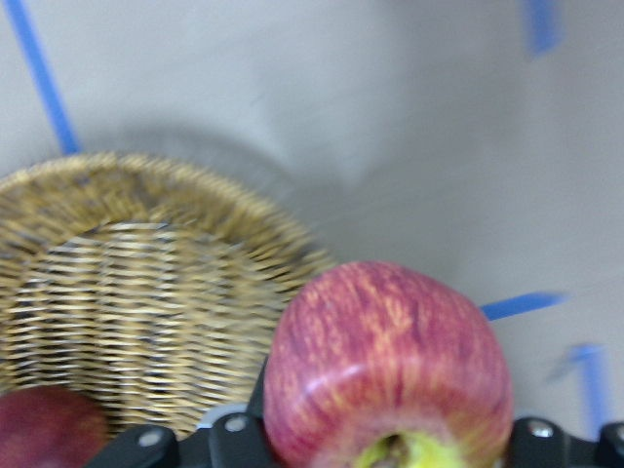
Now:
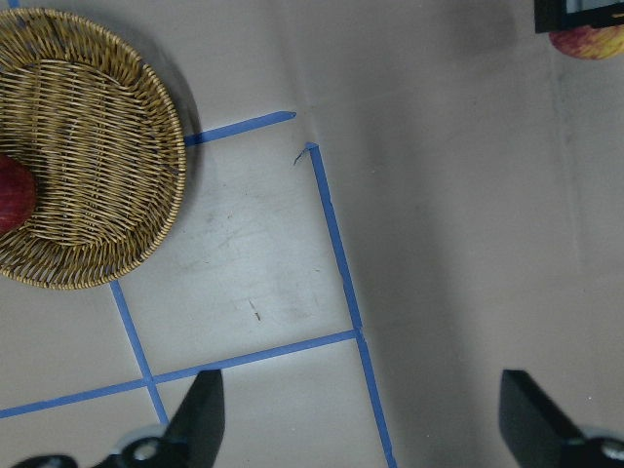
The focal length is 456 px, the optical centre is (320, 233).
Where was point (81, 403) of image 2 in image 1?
out of view
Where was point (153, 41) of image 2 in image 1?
[306, 187]
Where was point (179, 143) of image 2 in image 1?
hidden
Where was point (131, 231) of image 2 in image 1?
out of view
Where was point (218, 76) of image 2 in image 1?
[420, 242]
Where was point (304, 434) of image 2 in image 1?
out of view
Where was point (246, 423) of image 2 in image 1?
out of view
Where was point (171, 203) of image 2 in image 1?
out of view
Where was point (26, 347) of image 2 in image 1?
out of view
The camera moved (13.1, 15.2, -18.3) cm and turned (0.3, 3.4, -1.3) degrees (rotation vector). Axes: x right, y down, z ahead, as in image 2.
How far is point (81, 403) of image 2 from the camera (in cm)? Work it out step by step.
Same point in image 1: out of view, so can't triangulate
Depth by eye: about 49.9 cm
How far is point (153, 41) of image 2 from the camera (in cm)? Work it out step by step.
Same point in image 1: (306, 187)
Lens distortion: small
Without the rotation = (306, 187) rotated by (-0.3, -3.4, 1.3) degrees = (280, 189)
Parallax in y = 189 - 41 = 148 px
Pixels from centre = 189 - 233 = -44 px
Depth = (focal length * move down - pixels from centre * move ahead) / parallax = (456 * 15.2 - (-44) * (-18.3)) / 148 = (6931.2 - 805.2) / 148 = 6126 / 148 = 41.4 cm
